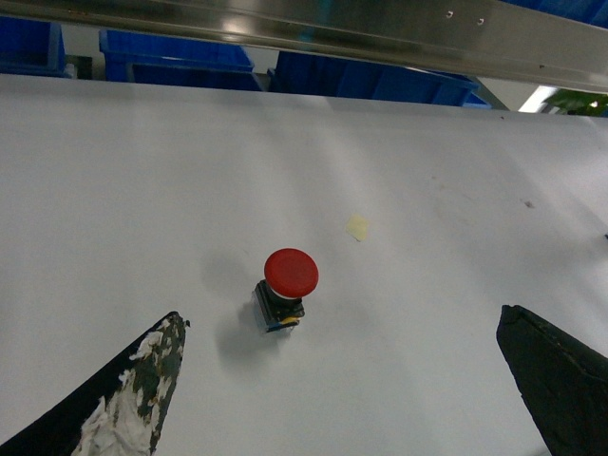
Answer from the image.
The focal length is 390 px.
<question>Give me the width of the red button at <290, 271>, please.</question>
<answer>Roughly 3.7 centimeters.</answer>
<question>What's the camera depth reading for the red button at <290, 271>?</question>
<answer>Estimated at 26.3 centimeters.</answer>
